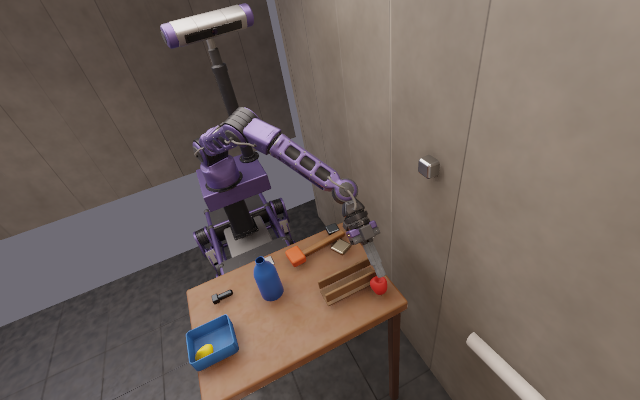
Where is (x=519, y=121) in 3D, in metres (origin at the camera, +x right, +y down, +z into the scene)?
(0.365, -0.144, 0.584)

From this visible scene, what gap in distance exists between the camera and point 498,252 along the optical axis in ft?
2.505

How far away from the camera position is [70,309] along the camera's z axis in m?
2.050

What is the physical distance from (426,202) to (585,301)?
0.449 meters

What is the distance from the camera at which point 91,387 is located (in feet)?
5.366

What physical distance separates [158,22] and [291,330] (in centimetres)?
254.7

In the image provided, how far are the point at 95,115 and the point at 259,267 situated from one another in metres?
2.469

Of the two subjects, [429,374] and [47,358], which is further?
[47,358]

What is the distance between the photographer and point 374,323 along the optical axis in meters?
0.896

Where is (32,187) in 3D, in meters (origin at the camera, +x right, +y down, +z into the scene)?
(-2.380, -0.103, 2.637)

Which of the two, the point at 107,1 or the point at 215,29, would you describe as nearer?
the point at 215,29

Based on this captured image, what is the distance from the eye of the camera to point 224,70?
1185 millimetres

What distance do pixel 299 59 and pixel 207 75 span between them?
156.0 centimetres

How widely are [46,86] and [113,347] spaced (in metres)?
1.936

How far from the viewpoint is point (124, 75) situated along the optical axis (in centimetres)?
249.3

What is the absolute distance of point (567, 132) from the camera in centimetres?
51.3

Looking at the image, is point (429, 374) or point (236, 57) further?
point (236, 57)

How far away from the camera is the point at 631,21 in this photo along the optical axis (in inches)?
15.50

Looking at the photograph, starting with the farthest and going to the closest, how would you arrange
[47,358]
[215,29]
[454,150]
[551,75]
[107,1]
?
[107,1], [47,358], [215,29], [454,150], [551,75]

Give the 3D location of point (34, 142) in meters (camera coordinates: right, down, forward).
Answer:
(-2.222, -0.448, 2.480)

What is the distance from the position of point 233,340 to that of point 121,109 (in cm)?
250.7

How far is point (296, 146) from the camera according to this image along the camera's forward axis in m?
0.869

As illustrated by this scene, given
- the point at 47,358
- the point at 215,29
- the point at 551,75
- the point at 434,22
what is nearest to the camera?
the point at 551,75
